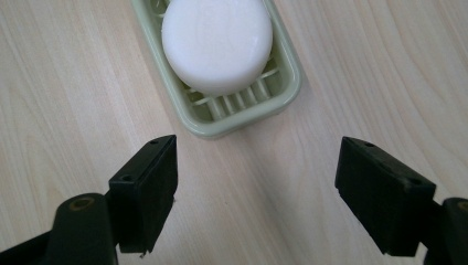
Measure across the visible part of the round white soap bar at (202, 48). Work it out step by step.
Real span ≈ 6.1 cm
Endpoints: (163, 48), (270, 48)
Span in the image = 270 - 163 = 107 px
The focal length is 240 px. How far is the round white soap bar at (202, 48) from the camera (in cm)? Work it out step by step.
Distance = focal length × real span / span in the image = 240 × 6.1 / 107 = 13.7 cm
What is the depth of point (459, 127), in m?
0.185
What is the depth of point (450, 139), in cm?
18.5
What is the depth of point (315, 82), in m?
0.187
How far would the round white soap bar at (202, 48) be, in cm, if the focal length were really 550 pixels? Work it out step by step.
Distance = focal length × real span / span in the image = 550 × 6.1 / 107 = 31.4 cm
